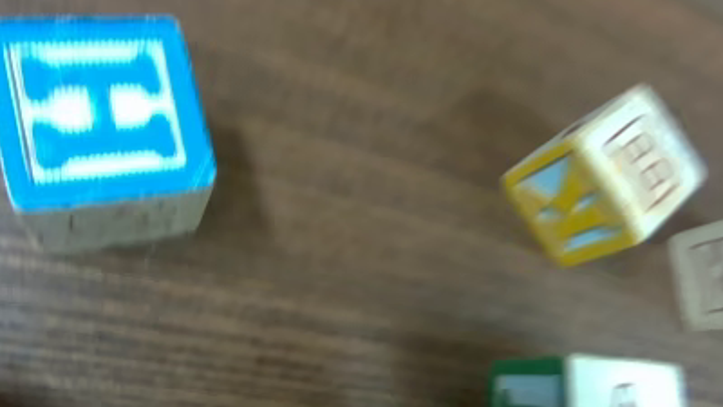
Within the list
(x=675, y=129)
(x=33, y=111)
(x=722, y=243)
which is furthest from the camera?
(x=675, y=129)

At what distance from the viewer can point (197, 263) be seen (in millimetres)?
125

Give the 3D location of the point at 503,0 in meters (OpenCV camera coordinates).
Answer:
(0.043, -0.061, 0.180)

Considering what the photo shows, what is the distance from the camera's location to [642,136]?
0.14 metres

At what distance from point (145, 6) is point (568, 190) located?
10.7 cm

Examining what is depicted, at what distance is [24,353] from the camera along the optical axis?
108mm

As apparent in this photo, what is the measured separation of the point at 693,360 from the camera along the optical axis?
16.6 centimetres

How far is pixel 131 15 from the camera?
0.14 m

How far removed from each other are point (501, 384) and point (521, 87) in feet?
0.28

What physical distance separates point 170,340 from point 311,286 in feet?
0.10

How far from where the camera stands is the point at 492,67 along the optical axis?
17.1 cm

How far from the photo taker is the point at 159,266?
4.79 inches

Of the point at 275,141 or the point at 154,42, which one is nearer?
the point at 154,42

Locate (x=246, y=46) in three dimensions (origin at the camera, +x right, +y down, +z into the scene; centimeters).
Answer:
(-2.7, -3.7, 14.4)

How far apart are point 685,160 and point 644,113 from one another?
1.6 centimetres

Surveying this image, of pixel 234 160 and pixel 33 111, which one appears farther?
pixel 234 160

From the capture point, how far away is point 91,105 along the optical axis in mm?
97

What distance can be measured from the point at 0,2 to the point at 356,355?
104 millimetres

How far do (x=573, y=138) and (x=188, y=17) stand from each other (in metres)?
0.09

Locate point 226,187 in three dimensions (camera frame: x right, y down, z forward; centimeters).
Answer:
(-3.0, -0.3, 13.2)

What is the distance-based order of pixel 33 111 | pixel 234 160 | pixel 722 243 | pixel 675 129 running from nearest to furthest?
pixel 33 111 → pixel 234 160 → pixel 722 243 → pixel 675 129

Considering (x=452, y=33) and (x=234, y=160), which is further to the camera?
(x=452, y=33)

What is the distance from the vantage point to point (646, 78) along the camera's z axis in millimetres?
195
